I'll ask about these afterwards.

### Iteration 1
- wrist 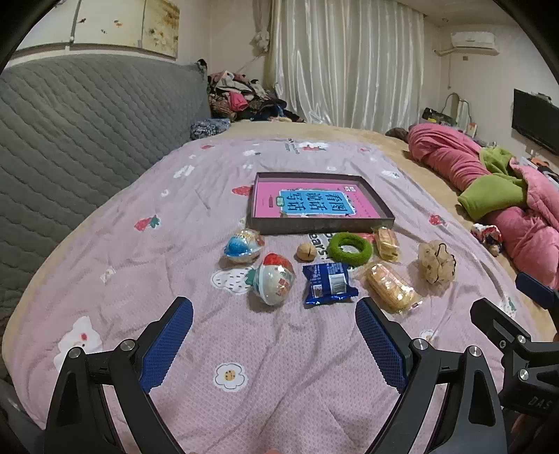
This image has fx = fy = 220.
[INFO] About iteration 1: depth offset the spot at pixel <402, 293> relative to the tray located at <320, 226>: -0.166 metres

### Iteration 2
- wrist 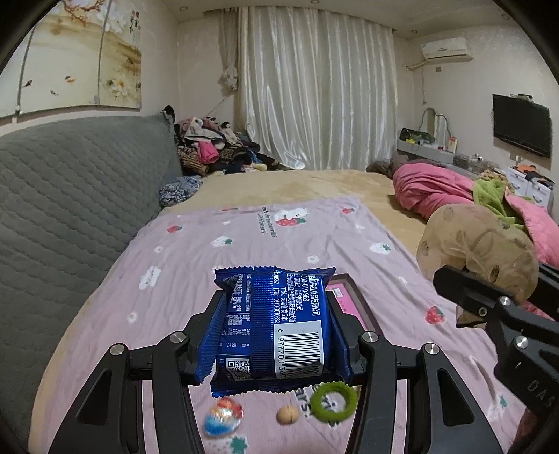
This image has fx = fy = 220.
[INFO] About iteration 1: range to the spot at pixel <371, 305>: 0.102 metres

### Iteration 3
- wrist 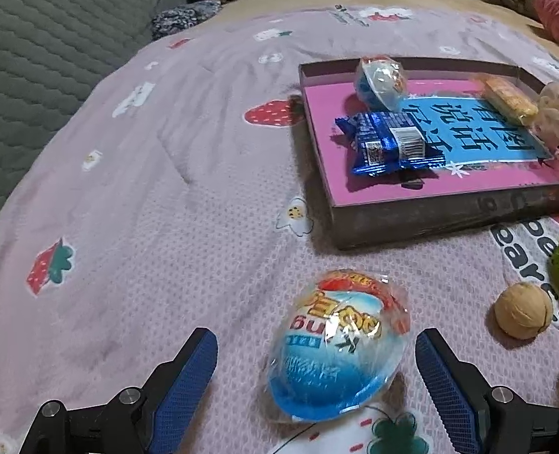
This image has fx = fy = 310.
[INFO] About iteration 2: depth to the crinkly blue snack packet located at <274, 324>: 0.094 metres
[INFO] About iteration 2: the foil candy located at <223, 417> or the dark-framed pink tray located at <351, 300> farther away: the dark-framed pink tray
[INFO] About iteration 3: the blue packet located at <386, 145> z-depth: 0.202 metres
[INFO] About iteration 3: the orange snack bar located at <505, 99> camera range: 0.237 metres
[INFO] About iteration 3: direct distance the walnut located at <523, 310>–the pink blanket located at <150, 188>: 0.279 metres
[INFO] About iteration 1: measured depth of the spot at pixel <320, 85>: 2.117 metres
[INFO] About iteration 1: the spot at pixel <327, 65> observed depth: 1.956 metres
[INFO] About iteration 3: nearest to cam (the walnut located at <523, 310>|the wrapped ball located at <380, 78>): the walnut
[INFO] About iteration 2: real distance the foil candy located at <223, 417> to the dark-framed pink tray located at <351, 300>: 0.378 metres
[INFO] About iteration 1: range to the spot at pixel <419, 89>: 2.078 metres
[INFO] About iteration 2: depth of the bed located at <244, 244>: 0.700 metres
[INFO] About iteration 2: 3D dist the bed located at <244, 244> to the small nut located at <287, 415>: 0.529 metres
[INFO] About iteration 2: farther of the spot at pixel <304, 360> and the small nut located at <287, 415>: the small nut located at <287, 415>
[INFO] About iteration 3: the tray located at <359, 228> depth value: 0.177 metres
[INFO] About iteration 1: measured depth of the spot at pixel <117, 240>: 0.355 metres
